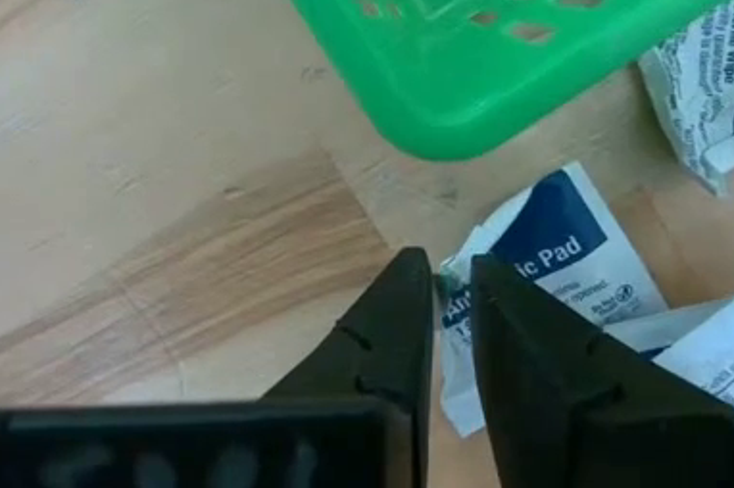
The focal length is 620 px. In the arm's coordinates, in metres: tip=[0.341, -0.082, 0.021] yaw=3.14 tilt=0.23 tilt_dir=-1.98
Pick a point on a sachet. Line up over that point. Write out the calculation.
Sachet: at (548, 268)
Spot straight below the gripper: (443, 256)
Offset right in the image ≈ 0.020 m
Offset up in the image ≈ -0.001 m
Image right, in the arm's axes = (cos(yaw), sin(yaw)) = (cos(3.14), sin(3.14)) = (-1.000, 0.002)
Image up, in the arm's axes = (-sin(yaw), cos(yaw)) = (-0.002, -1.000)
Move = offset right · image right + offset up · image up = 0.020 · (-1.000, 0.002) + (-0.001) · (-0.002, -1.000) = (-0.020, 0.001) m
Target = tip + move = (0.341, -0.082) + (-0.020, 0.001) = (0.321, -0.081) m
Distance to move = √((-0.020)² + 0.001²) = 0.02002 m
Lined up to begin with (within 0.02 m)? 0.02002 ≥ 0.02, so no
